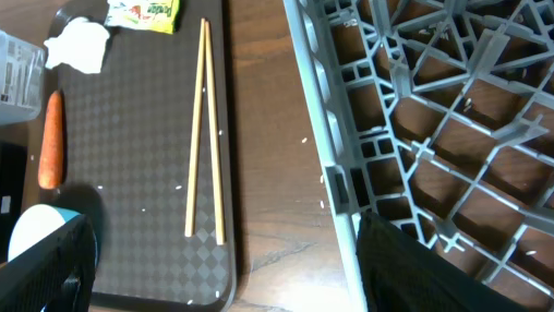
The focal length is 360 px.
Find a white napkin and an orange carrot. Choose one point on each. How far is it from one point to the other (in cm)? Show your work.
White napkin: pixel (77, 46), depth ≈ 48.6 cm
Orange carrot: pixel (51, 147), depth ≈ 47.1 cm
Gap across the image ≈ 14.1 cm
Depth gap = 48.6 − 47.1 = 1.5 cm
Straight-line distance = √(gap across the image² + depth gap²) = √(14.1² + 1.5²) = 14.2 cm
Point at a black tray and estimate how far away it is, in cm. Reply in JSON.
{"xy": [165, 272], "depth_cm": 37.9}
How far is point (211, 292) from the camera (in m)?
0.350
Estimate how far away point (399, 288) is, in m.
0.075
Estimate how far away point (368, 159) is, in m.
0.290
